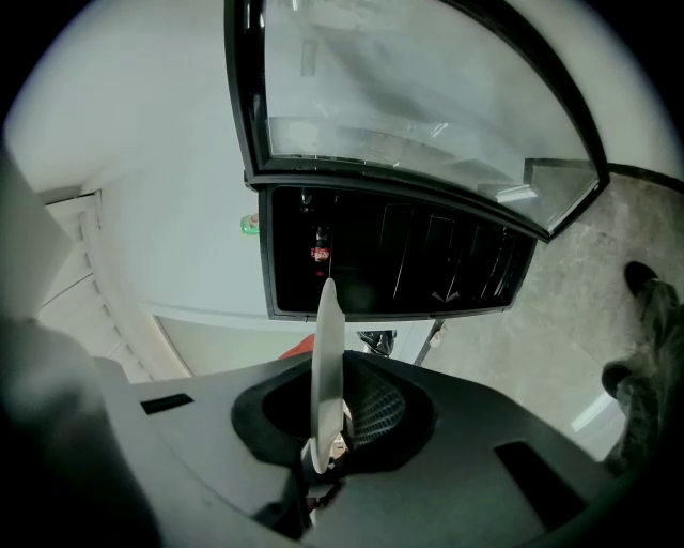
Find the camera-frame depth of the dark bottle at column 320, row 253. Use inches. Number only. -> 19.4
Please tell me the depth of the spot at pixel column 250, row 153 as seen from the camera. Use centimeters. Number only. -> 22.2
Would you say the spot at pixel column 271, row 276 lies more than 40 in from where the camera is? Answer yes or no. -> no
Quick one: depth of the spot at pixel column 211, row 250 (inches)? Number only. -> 28.7
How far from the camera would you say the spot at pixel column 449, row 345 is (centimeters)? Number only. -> 102.1
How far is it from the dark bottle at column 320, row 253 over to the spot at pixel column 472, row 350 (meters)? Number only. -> 1.120
